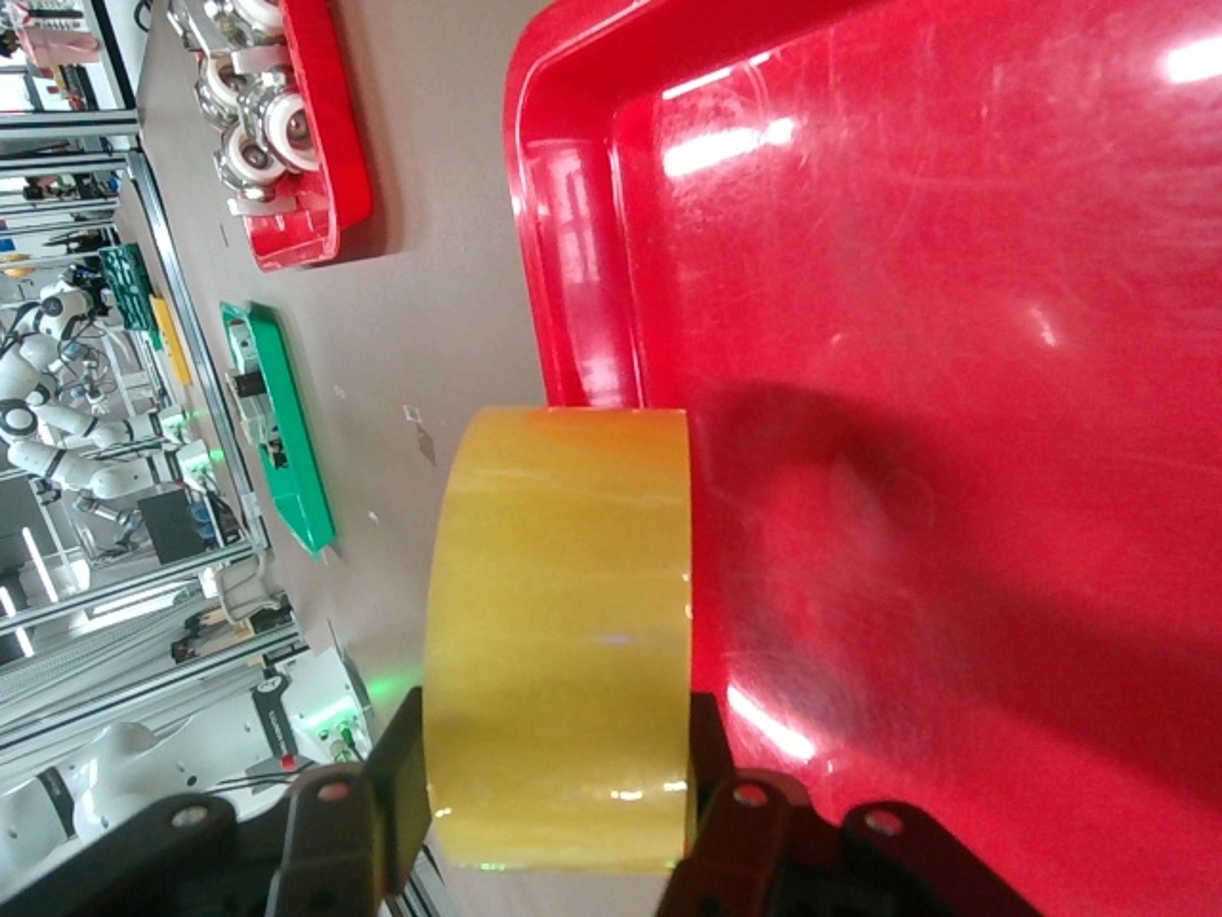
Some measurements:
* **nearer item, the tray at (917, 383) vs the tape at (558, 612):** the tape
